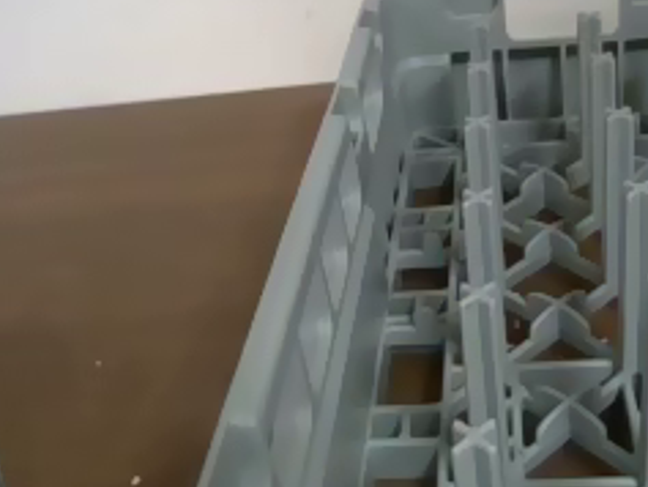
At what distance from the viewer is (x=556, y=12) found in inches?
18.98

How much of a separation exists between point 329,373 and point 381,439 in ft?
0.167

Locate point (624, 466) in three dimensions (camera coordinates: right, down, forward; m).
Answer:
(0.099, 0.073, 0.288)

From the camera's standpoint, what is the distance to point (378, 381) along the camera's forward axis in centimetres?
34.1

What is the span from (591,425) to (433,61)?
24.2cm

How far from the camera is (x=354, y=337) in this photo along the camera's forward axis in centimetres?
30.8

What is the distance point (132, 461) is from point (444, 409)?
123 millimetres

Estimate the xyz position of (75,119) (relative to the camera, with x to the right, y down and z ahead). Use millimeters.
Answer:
(-172, -89, 644)

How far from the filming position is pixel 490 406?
261mm

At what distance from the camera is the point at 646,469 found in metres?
0.272

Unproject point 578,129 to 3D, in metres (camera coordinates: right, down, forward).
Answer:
(0.139, -0.062, 0.468)

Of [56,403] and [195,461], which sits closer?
[195,461]

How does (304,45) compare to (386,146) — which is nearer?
(386,146)

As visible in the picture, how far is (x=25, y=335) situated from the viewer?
43.8 cm

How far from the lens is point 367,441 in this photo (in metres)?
0.311

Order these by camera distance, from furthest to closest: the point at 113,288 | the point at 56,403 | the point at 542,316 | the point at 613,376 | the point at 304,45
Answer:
the point at 304,45
the point at 113,288
the point at 56,403
the point at 542,316
the point at 613,376

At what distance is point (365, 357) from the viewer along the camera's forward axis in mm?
322

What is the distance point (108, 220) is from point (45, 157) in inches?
4.39

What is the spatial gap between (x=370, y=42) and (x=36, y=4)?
12.35 inches

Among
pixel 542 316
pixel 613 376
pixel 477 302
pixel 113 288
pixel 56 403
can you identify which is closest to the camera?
pixel 477 302

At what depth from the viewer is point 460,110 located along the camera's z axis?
0.483 metres

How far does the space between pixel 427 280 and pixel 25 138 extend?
349 mm

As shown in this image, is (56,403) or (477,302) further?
(56,403)
